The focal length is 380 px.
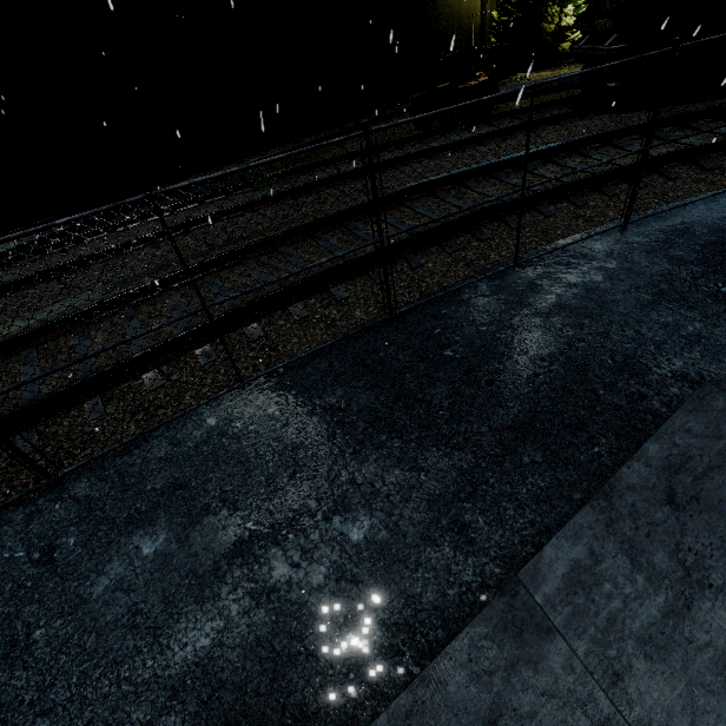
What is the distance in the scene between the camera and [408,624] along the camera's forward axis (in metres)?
2.44

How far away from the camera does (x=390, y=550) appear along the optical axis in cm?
271

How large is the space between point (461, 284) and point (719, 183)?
5.10 meters

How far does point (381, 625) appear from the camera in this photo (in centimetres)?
244

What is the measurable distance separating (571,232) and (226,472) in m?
5.86

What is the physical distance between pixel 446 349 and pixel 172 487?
3.04 meters

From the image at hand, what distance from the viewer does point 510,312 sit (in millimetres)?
4535

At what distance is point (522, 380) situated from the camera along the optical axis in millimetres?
3705

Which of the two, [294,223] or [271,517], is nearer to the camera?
[271,517]

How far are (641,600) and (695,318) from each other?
11.7 ft

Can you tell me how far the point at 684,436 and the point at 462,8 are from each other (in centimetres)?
2946

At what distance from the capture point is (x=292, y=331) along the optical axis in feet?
15.9

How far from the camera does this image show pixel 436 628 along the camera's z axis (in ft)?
7.94

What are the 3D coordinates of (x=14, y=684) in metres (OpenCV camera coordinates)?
(-2.23, 2.05, 2.40)

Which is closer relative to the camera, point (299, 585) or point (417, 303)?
point (299, 585)

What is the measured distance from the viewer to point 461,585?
2.56 metres

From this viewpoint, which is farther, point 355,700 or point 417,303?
point 417,303

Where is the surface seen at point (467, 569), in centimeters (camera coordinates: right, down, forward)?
(71, 142, 262)

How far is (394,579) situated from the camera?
2.59 meters

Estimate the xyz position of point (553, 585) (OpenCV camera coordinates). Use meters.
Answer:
(1.10, 1.28, 2.21)

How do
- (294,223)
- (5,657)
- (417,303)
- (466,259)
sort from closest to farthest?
(5,657) → (417,303) → (466,259) → (294,223)

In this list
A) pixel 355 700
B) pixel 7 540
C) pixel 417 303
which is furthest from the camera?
pixel 417 303

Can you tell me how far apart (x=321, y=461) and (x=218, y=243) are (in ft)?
21.1
